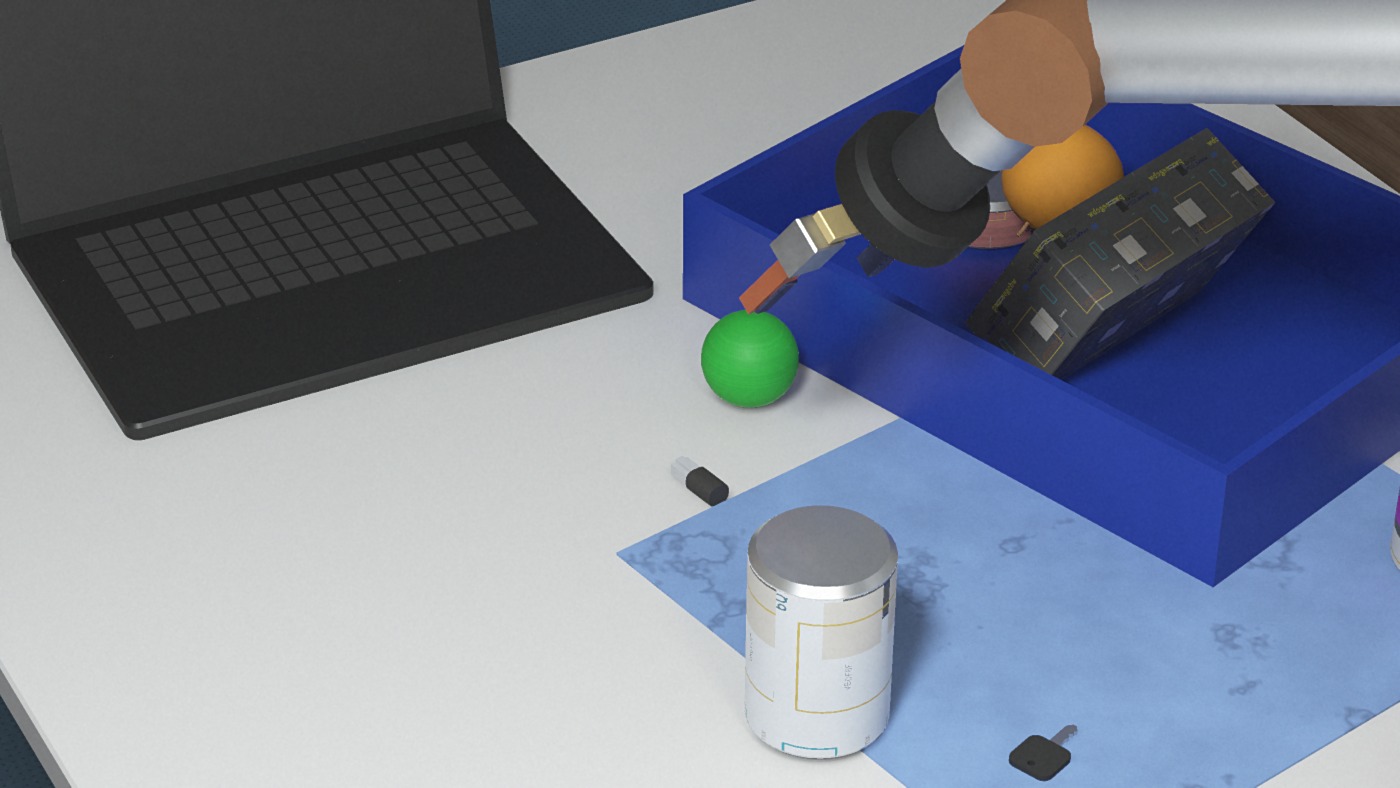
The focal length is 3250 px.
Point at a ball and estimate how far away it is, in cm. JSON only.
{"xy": [749, 358], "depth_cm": 185.2}
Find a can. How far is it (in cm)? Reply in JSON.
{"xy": [819, 631], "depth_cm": 158.4}
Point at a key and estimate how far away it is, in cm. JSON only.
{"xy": [1043, 754], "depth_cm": 163.5}
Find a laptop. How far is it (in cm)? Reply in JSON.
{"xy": [279, 197], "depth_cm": 205.3}
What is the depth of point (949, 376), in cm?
183.3
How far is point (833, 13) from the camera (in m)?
2.281
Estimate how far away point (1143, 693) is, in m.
1.680
